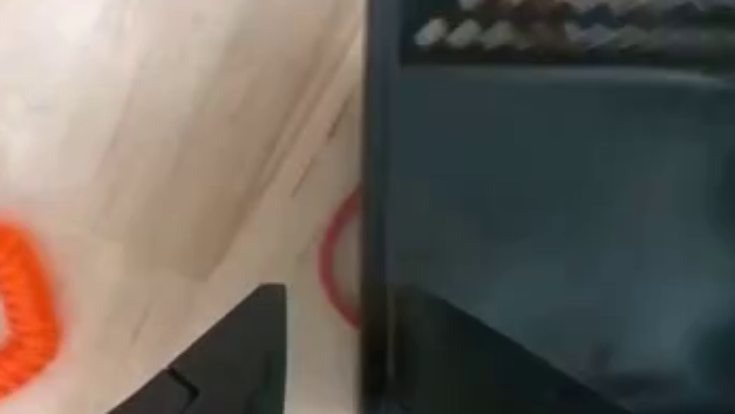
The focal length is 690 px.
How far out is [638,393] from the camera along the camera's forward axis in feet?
0.595

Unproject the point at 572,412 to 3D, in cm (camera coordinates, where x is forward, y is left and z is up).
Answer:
(6.9, -1.9, -2.0)

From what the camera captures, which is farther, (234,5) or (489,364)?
(234,5)

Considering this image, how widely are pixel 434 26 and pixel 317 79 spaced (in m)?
0.033

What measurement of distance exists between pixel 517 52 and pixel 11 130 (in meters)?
0.108

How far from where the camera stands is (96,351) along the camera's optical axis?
5.66 inches

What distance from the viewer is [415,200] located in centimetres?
15.8

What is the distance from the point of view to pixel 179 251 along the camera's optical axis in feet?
0.485

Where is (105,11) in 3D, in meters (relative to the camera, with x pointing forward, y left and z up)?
(0.139, 0.055, 0.041)

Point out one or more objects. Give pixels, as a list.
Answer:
- black mesh basket (634, 211)

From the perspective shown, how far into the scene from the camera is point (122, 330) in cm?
14.5

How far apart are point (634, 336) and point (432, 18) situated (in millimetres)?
99

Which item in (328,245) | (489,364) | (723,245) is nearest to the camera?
(489,364)

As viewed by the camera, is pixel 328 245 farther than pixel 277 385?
Yes

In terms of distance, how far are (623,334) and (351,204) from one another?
7.6 cm

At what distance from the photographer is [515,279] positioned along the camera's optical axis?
16.8cm

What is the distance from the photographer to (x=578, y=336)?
6.87 inches

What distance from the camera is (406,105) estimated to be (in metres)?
0.156
